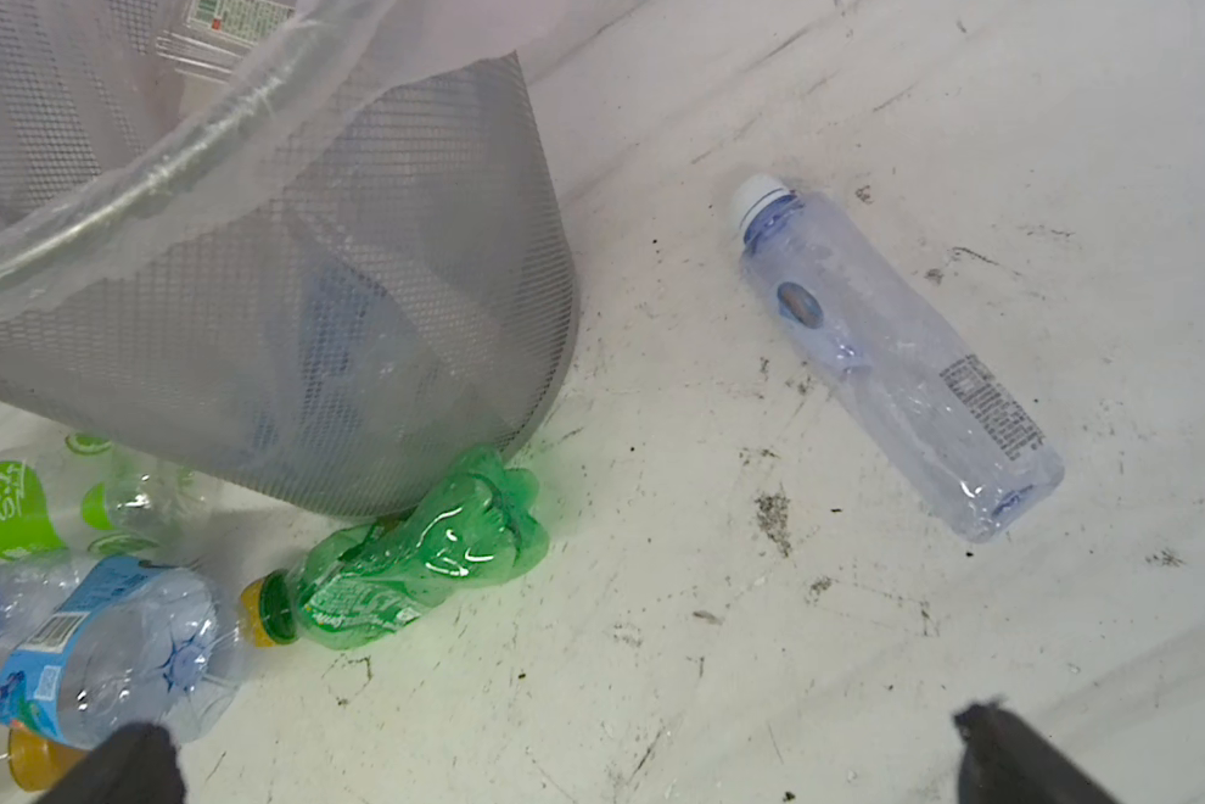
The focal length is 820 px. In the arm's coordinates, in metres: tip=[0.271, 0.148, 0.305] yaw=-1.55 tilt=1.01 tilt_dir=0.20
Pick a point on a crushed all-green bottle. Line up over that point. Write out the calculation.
Crushed all-green bottle: pixel (379, 576)
Spot straight below the gripper: (742, 775)
Offset right in the image ≈ -0.137 m
Offset up in the image ≈ 0.070 m
Image right, in the arm's axes = (cos(yaw), sin(yaw)) = (cos(-1.55), sin(-1.55)) = (0.021, -1.000)
Image up, in the arm's axes = (-sin(yaw), cos(yaw)) = (1.000, 0.021)
Move = offset right × image right + offset up × image up = -0.137 × (0.021, -1.000) + 0.070 × (1.000, 0.021) = (0.067, 0.138) m
Goal = tip + move = (0.271, 0.148) + (0.067, 0.138) = (0.338, 0.286) m
Distance to move = √(0.067² + 0.138²) = 0.153 m
Lined up before the move (within 0.02 m)? 0.153 ≥ 0.02, so no
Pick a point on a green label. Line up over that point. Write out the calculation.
Green label: pixel (13, 531)
Spot straight below the gripper: (742, 775)
Offset right in the image ≈ -0.343 m
Offset up in the image ≈ 0.103 m
Image right, in the arm's axes = (cos(yaw), sin(yaw)) = (cos(-1.55), sin(-1.55)) = (0.021, -1.000)
Image up, in the arm's axes = (-sin(yaw), cos(yaw)) = (1.000, 0.021)
Move = offset right × image right + offset up × image up = -0.343 × (0.021, -1.000) + 0.103 × (1.000, 0.021) = (0.096, 0.345) m
Goal = tip + move = (0.271, 0.148) + (0.096, 0.345) = (0.367, 0.493) m
Distance to move = √(0.096² + 0.345²) = 0.358 m
Lined up before the move (within 0.02 m)? 0.358 ≥ 0.02, so no
